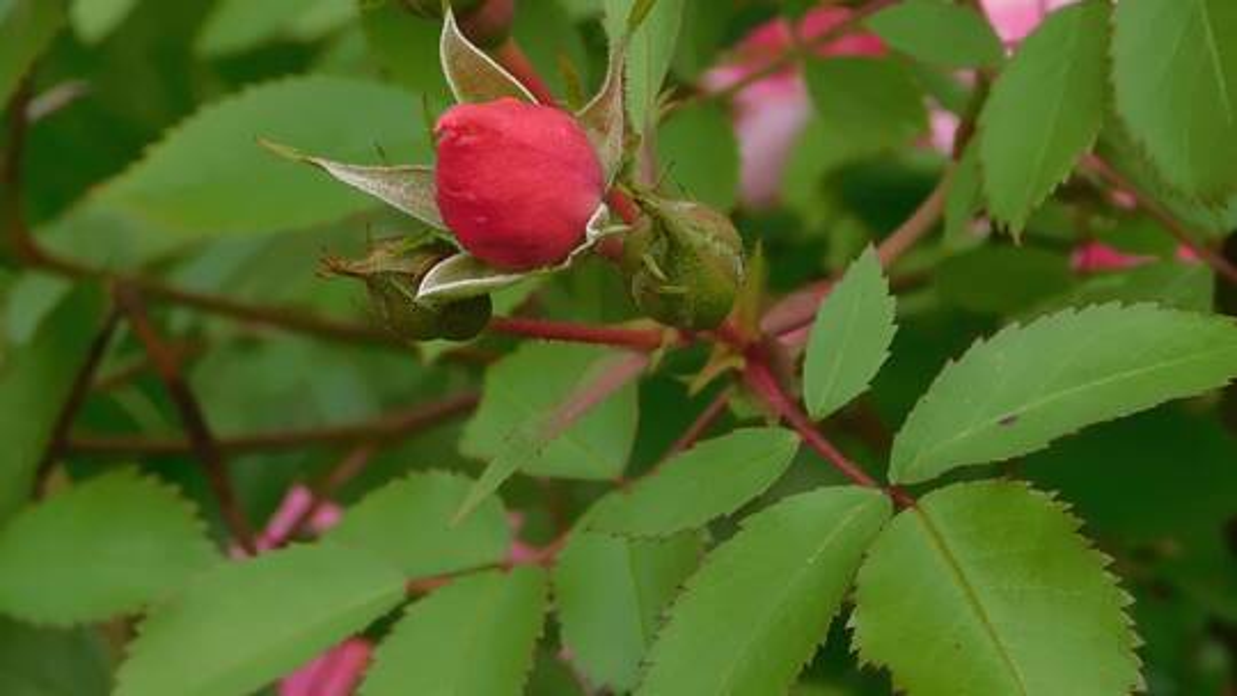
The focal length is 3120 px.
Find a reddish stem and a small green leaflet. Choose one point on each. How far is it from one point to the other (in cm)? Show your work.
Reddish stem: at (580, 333), depth ≈ 35.4 cm
Small green leaflet: at (237, 163), depth ≈ 44.9 cm
Gap across the image ≈ 5.6 cm
Depth gap = 44.9 - 35.4 = 9.5 cm
Straight-line distance = √(gap across the image² + depth gap²) = √(5.6² + 9.5²) = 11.0 cm
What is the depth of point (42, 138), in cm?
62.3
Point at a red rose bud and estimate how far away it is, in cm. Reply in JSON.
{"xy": [516, 182], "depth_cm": 31.4}
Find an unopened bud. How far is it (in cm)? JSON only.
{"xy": [683, 264], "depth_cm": 33.4}
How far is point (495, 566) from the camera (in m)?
0.40
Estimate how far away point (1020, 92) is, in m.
0.38
